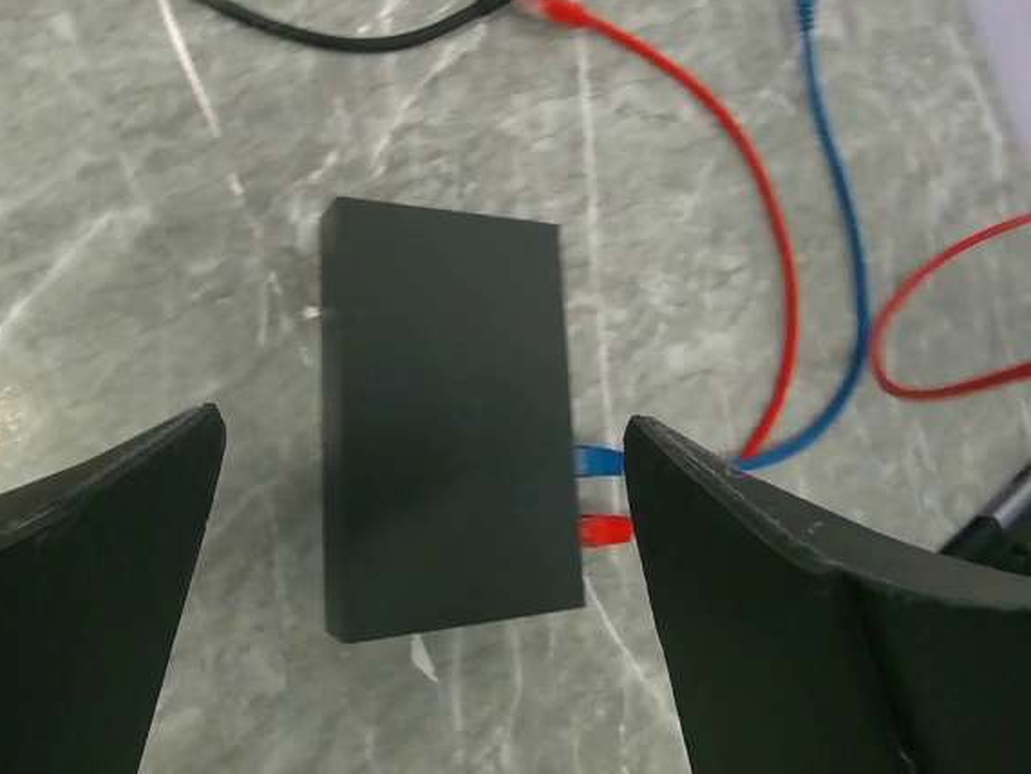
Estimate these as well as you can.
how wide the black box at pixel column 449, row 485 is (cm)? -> 9.9 centimeters or so.
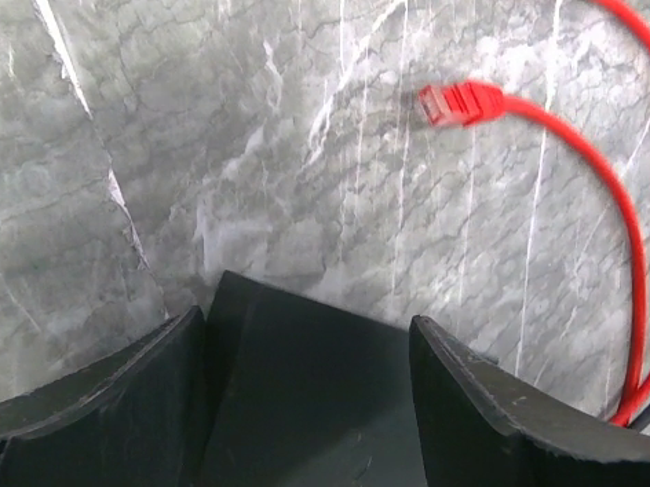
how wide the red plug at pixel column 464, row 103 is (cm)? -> 1.5 centimeters or so.
